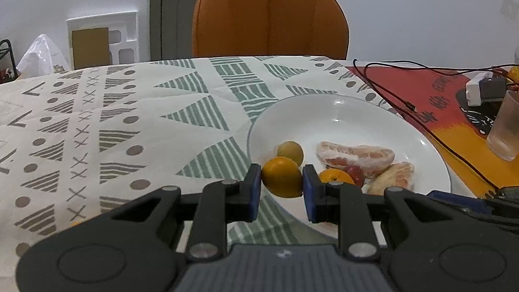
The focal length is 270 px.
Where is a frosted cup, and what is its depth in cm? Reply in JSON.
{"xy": [512, 130], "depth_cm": 32.7}
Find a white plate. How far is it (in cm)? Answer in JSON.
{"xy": [307, 120], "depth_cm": 30.6}
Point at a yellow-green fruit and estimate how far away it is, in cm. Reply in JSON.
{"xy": [291, 146], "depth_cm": 25.3}
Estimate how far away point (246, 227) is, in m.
0.198
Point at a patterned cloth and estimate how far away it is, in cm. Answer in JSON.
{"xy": [84, 142], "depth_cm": 23.1}
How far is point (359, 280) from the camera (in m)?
0.048
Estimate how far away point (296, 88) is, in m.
0.405
